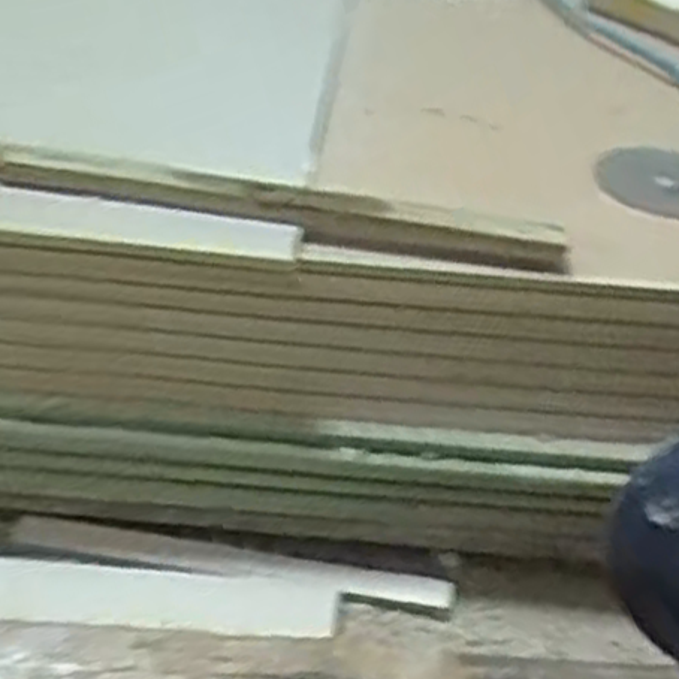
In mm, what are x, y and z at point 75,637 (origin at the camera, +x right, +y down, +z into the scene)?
(-148, 167, 638)

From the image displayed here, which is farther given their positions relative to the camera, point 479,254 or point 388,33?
point 388,33

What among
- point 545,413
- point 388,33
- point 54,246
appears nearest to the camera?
point 54,246

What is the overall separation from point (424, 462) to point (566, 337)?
0.12 meters

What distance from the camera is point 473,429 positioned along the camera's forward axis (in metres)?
0.71

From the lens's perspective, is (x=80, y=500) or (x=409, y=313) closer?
(x=409, y=313)

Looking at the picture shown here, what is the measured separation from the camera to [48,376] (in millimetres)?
708

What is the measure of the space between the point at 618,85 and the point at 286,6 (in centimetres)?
44.7

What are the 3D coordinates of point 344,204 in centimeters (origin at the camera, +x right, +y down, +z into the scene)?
(0.3, -8.0, 66.4)

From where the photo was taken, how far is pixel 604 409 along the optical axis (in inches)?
27.82

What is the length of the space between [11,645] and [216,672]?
0.371ft

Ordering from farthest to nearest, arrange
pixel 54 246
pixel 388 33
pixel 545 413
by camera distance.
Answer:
1. pixel 388 33
2. pixel 545 413
3. pixel 54 246

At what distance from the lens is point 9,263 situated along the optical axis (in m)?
0.66

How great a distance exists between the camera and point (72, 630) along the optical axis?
0.64 metres

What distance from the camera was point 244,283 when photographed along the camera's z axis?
666 mm

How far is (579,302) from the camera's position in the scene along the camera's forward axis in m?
0.68

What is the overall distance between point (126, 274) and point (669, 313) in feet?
1.08

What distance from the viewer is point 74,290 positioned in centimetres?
67.0

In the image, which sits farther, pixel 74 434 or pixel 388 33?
pixel 388 33

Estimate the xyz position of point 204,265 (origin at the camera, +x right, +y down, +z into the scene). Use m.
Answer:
(-0.078, -0.043, 0.659)

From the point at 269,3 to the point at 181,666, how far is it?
2.567ft

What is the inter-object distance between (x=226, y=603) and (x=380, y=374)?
0.666ft

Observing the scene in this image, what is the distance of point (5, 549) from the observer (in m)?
0.78
